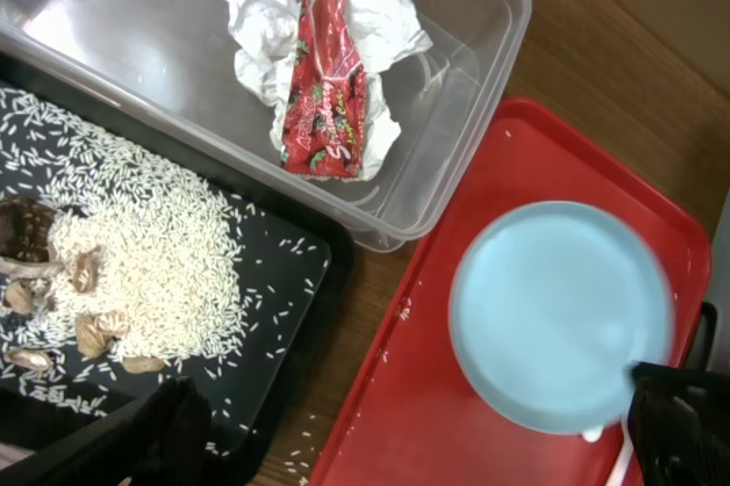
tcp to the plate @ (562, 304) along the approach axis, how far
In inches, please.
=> 9.6 inches
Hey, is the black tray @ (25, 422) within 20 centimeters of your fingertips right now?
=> no
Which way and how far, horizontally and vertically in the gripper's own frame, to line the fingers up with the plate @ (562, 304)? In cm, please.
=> right: 12.2 centimeters and down: 13.8 centimeters
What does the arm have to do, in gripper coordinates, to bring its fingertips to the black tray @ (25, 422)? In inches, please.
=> left: 9.3 inches, down: 5.5 inches and forward: 4.7 inches
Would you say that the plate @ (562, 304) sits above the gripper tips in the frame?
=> yes
